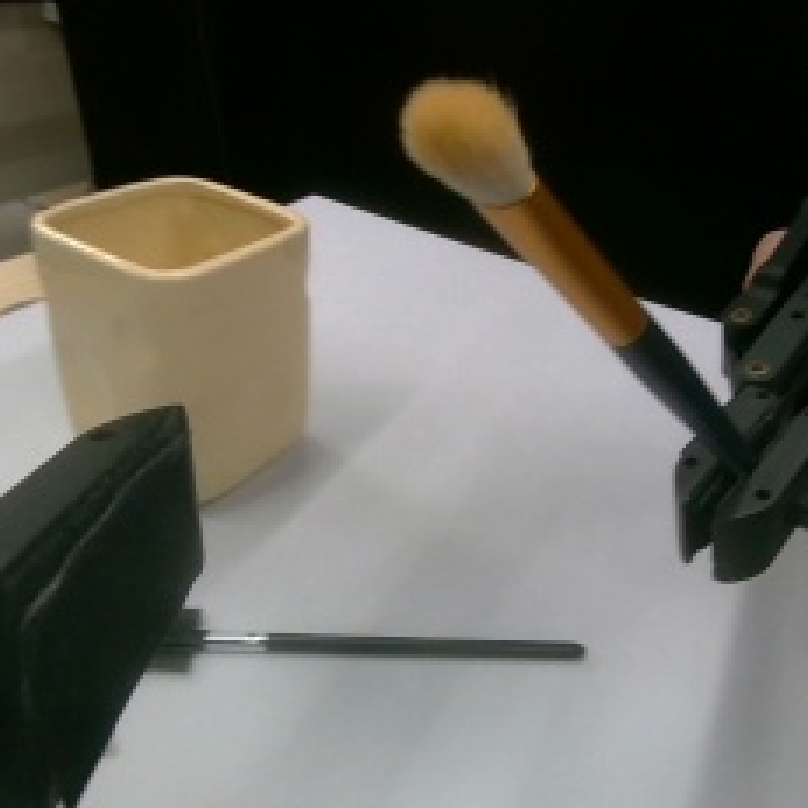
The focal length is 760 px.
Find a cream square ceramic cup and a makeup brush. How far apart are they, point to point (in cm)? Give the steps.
Cream square ceramic cup: at (201, 295), depth ≈ 26.3 cm
Makeup brush: at (456, 124), depth ≈ 6.7 cm
Offset in the image plane ≈ 8.9 cm
Depth offset = 26.3 − 6.7 = 19.6 cm
Straight-line distance = √(offset in the image plane² + depth offset²) = √(8.9² + 19.6²) = 21.5 cm
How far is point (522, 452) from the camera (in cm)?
37.5
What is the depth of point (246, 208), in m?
0.321
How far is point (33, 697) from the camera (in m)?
0.060
